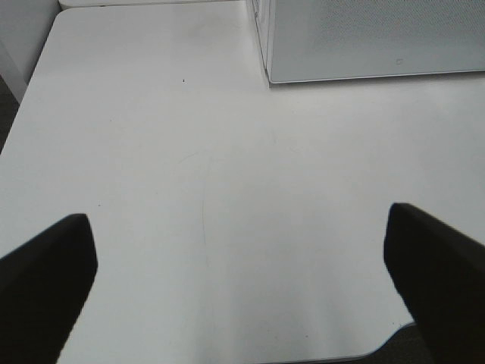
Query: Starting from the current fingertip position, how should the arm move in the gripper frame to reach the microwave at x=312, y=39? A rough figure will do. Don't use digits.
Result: Right: ninety-six millimetres, up: fifty-two millimetres and forward: three hundred ninety-five millimetres
